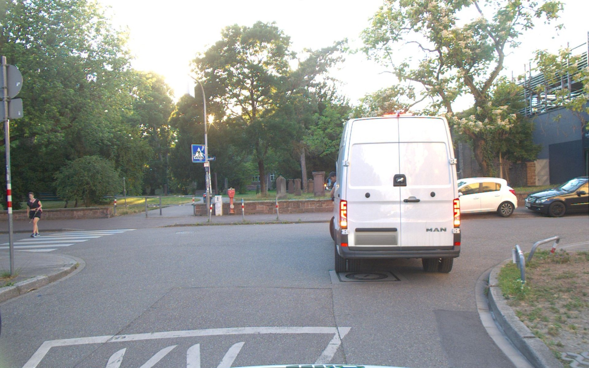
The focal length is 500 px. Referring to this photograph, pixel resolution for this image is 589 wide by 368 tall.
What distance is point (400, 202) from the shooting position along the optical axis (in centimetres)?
770

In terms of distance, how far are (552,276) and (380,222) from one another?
2.66 meters

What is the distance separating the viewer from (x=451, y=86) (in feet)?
81.8

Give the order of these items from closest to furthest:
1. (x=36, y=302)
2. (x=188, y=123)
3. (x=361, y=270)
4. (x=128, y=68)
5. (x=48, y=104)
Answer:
1. (x=36, y=302)
2. (x=361, y=270)
3. (x=48, y=104)
4. (x=128, y=68)
5. (x=188, y=123)

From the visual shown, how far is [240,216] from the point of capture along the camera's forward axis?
78.1 feet

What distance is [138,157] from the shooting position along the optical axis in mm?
36783

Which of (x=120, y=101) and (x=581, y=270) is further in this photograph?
(x=120, y=101)

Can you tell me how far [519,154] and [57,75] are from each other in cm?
2857

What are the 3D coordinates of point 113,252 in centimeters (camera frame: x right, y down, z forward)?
(-494, 180, 1317)

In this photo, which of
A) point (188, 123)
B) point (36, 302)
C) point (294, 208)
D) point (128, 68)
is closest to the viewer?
point (36, 302)

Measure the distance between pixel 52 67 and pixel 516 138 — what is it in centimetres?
2880

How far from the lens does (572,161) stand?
33.0 metres

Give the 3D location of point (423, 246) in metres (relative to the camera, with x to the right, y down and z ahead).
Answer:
(1.91, 0.96, 7.65)

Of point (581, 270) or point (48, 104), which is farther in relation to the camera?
point (48, 104)

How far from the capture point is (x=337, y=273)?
28.9 feet

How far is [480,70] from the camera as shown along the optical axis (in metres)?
26.0

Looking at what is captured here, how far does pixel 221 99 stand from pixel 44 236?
895 inches

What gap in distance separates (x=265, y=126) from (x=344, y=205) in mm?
31911

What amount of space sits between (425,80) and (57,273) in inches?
682

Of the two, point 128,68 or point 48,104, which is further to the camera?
point 128,68

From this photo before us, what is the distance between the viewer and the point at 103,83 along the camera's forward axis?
2851cm

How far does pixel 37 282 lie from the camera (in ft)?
27.8

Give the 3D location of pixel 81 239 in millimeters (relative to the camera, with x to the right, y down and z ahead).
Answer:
(-7593, 1935, 17284)
